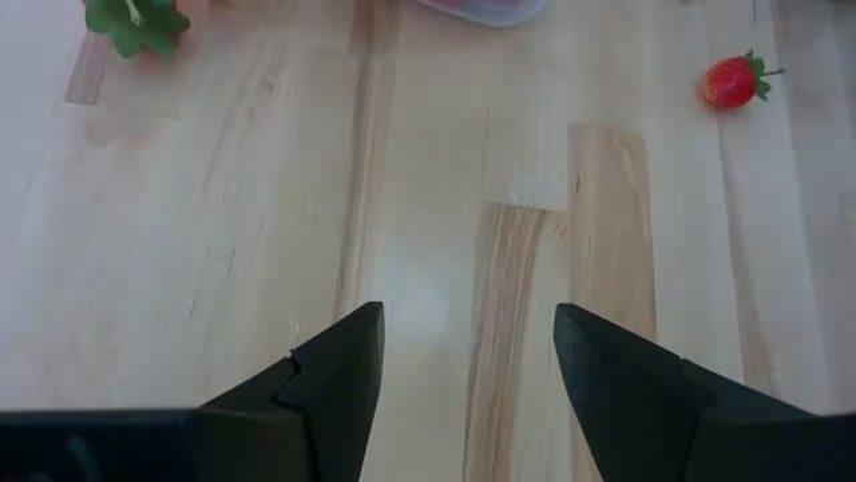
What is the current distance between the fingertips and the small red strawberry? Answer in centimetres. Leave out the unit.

21.5

